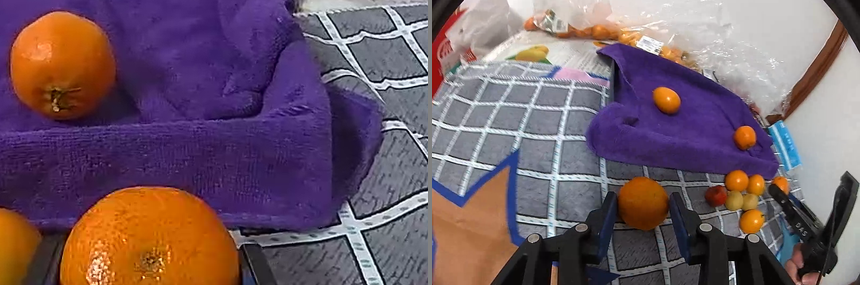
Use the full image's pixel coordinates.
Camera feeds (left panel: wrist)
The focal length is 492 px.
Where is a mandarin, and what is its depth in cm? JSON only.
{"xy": [63, 64], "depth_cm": 18.1}
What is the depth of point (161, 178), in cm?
15.4
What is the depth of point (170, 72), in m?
0.224
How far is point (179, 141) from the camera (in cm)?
14.9
